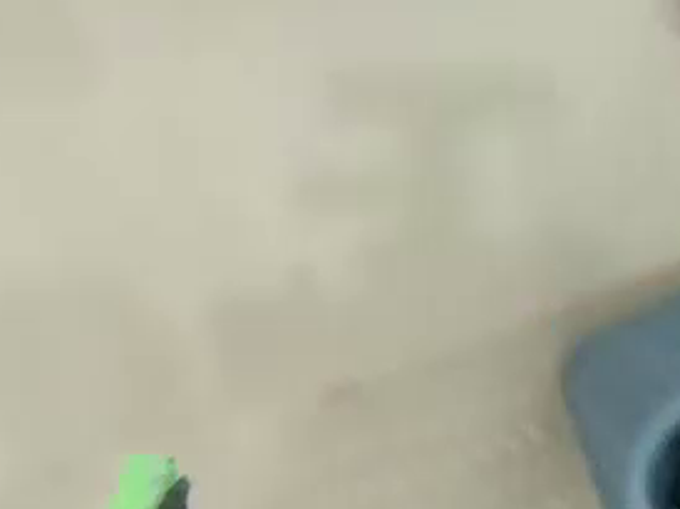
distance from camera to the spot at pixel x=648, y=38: 31.9 centimetres
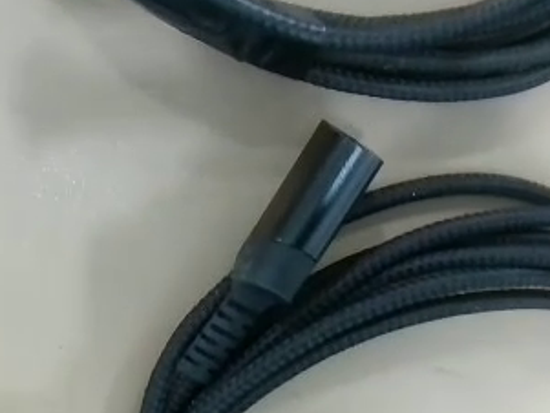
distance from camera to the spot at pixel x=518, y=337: 14.7 centimetres
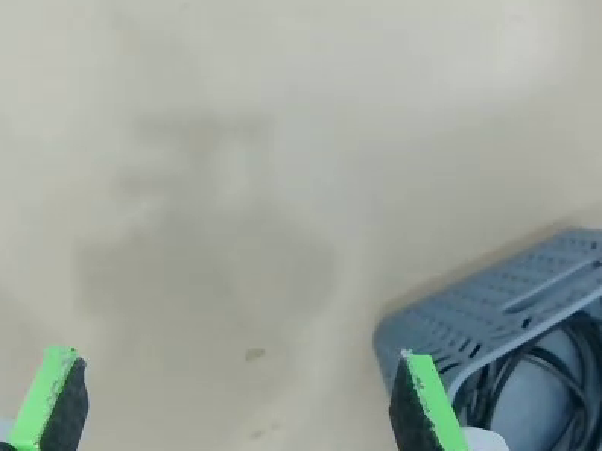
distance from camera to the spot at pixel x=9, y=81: 30.6 centimetres
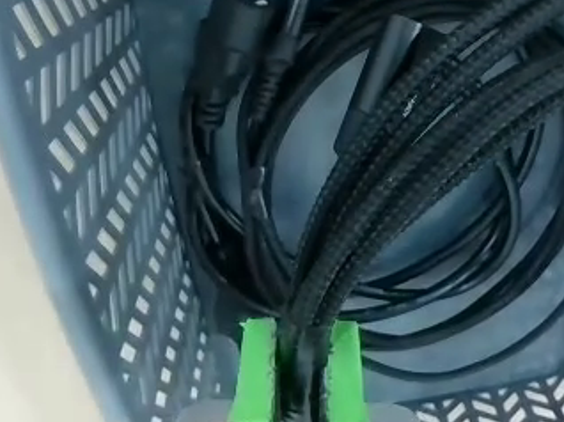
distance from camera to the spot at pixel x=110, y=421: 19.1 centimetres
